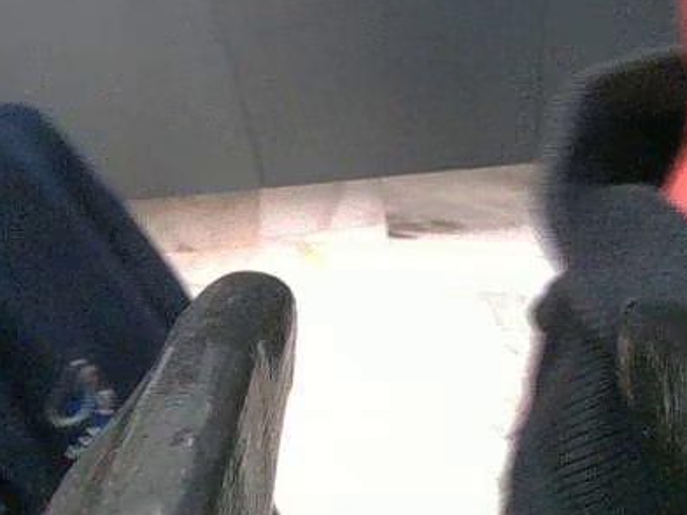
1. the depth at pixel (x=675, y=389)? Use inches. Tell me briefly.
Looks like 3.2 inches.
2. the depth at pixel (x=398, y=409)? Use inches. Tell me briefly.
Looks like 39.2 inches.
3. the depth at pixel (x=628, y=380)? Use inches. Tell me briefly.
Looks like 3.6 inches.
4. the depth at pixel (x=458, y=396)? Use inches. Tell me briefly.
Looks like 38.8 inches.
